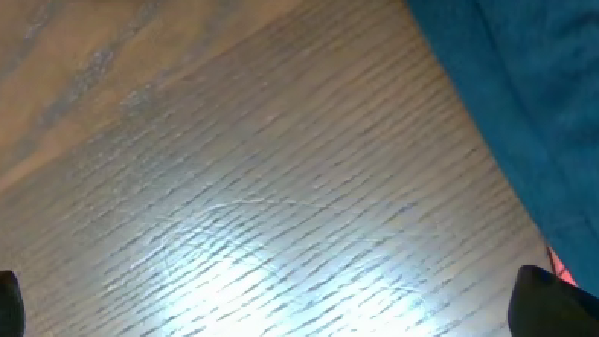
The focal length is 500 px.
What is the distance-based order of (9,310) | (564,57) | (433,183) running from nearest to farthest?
1. (9,310)
2. (564,57)
3. (433,183)

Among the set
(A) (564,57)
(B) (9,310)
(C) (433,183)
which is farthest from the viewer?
(C) (433,183)

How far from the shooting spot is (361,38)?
6.90 inches

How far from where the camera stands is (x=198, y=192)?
0.614 ft

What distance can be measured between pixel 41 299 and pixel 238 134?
0.10 m

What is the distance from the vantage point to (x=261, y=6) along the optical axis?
0.17m

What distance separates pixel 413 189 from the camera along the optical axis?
0.19 m

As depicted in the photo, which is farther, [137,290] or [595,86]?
[137,290]

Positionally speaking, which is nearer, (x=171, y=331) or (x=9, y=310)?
(x=9, y=310)

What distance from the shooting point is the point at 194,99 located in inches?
6.99

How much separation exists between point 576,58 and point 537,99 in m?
0.02

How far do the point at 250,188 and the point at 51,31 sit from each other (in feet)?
0.30

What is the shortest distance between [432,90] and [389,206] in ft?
0.15

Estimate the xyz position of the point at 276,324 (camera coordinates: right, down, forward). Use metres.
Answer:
(-0.010, 0.062, 0.204)

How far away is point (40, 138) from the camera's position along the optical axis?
7.00 inches

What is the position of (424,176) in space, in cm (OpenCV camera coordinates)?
(4.7, 0.3, 19.1)

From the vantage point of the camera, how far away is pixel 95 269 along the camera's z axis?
193mm

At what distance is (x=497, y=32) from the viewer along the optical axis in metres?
0.17

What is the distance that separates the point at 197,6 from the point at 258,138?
52 mm

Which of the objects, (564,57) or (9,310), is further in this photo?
(564,57)

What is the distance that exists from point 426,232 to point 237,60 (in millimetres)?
98

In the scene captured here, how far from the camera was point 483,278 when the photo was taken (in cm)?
20.4

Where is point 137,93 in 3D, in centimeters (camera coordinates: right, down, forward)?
(-5.9, -2.7, 17.6)
